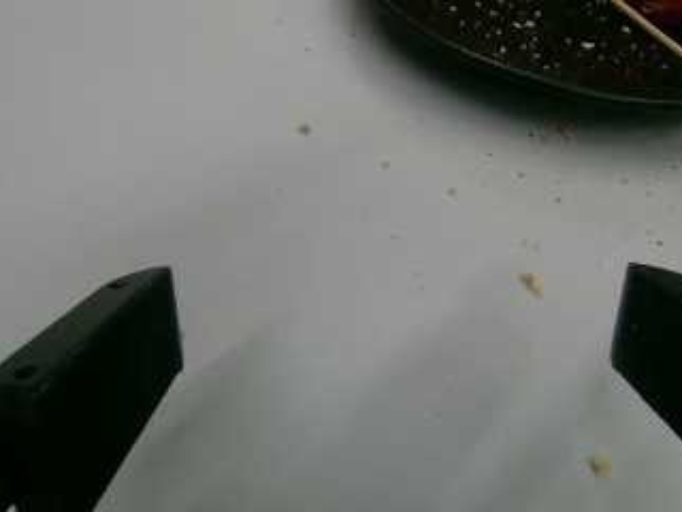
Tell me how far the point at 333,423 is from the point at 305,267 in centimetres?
4.4

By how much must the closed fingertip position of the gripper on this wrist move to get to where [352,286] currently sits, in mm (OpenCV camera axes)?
(-8, 1, 18)

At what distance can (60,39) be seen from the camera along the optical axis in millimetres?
185

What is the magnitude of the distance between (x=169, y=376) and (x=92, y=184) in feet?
0.286

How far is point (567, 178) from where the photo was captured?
0.520 ft

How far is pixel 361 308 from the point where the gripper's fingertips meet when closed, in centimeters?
1.7

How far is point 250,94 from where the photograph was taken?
172mm

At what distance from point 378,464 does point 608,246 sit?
0.323ft

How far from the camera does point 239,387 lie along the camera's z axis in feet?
0.374

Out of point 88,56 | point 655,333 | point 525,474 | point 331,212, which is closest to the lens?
point 655,333

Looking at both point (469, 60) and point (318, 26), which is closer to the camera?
point (469, 60)

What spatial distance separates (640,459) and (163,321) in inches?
4.46

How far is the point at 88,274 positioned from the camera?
12.9 centimetres

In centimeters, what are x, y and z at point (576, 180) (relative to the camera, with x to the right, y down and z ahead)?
(8.2, -2.6, 15.8)

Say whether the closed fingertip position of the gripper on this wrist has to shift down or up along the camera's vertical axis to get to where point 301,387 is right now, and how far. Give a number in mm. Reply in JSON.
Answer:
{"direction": "down", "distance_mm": 25}

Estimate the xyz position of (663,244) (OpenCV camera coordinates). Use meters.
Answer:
(0.103, -0.004, 0.145)

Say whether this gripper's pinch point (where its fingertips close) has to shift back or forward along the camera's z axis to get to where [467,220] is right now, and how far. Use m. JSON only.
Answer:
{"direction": "forward", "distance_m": 0.033}

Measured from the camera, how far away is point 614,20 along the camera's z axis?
7.89 inches

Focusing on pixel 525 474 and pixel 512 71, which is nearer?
pixel 525 474

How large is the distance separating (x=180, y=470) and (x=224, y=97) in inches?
4.98

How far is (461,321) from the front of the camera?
12.7 centimetres

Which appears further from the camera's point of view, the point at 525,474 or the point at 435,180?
the point at 435,180

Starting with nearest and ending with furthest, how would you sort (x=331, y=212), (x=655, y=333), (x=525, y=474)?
(x=655, y=333) < (x=525, y=474) < (x=331, y=212)

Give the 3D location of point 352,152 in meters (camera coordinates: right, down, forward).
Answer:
(0.004, -0.036, 0.159)

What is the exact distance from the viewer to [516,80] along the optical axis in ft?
0.499

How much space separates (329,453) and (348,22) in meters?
0.176

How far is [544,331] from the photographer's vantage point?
12.6 centimetres
